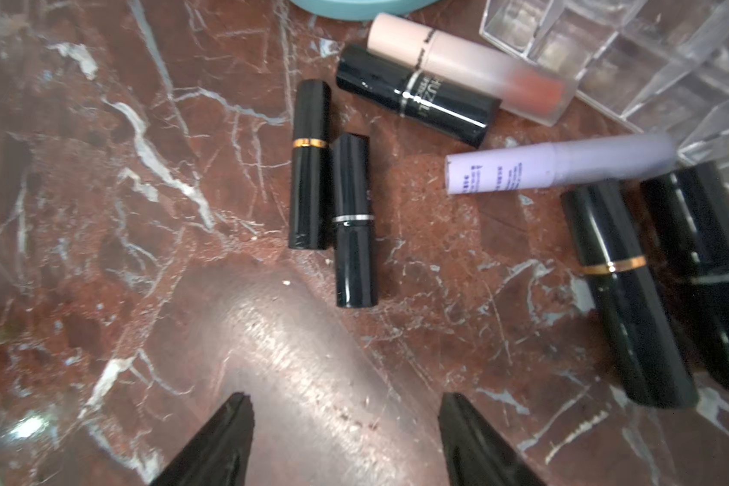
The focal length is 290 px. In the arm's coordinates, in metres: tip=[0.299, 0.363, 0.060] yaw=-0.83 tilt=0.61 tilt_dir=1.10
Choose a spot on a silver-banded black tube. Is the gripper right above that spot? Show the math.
Silver-banded black tube: pixel (354, 219)
Spot straight below the gripper: (371, 359)
Gap right in the picture: about -0.004 m
Gap up in the picture: about 0.062 m
Picture right, in the arm's axes = (cos(yaw), sin(yaw)) = (cos(-0.83), sin(-0.83)) = (0.675, -0.738)
Picture up, in the arm's axes = (-sin(yaw), cos(yaw)) = (0.738, 0.675)
Move = gap right * picture right + gap up * picture up = -0.004 * (0.675, -0.738) + 0.062 * (0.738, 0.675) = (0.043, 0.045) m
Target = tip + move = (0.299, 0.363) + (0.043, 0.045) = (0.342, 0.408) m
Length of the move = sqrt(0.043^2 + 0.045^2) = 0.062 m
Lined up (within 0.02 m)? 0.062 >= 0.02, so no
